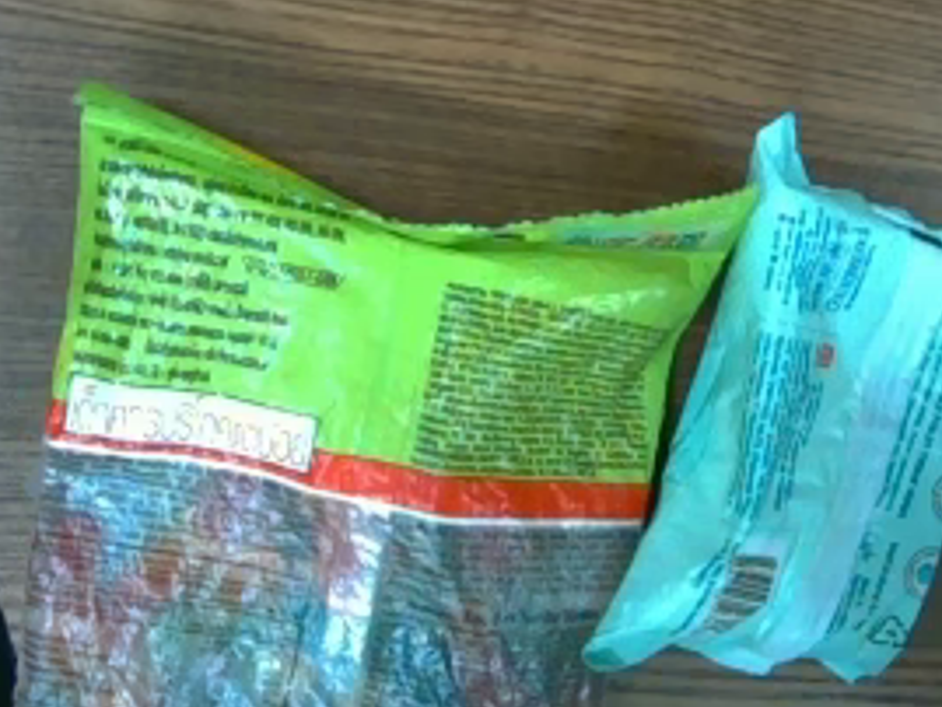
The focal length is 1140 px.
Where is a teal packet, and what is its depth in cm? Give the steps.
Location: (824, 446)
Opposite edges: (740, 671), (894, 210)
Apparent size = sqrt((894 - 740)^2 + (671 - 210)^2) = 486 px
True size ≈ 11.1 cm
Depth = focal length * true size / apparent size = 1140 * 11.1 / 486 = 26.0 cm
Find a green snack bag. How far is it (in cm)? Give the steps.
Location: (355, 397)
Opposite edges: (46, 471), (629, 553)
Apparent size = sqrt((629 - 46)^2 + (553 - 471)^2) = 589 px
True size ≈ 12.2 cm
Depth = focal length * true size / apparent size = 1140 * 12.2 / 589 = 23.6 cm
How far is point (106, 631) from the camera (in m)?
0.23
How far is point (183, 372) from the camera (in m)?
0.23
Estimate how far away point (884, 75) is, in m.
0.29
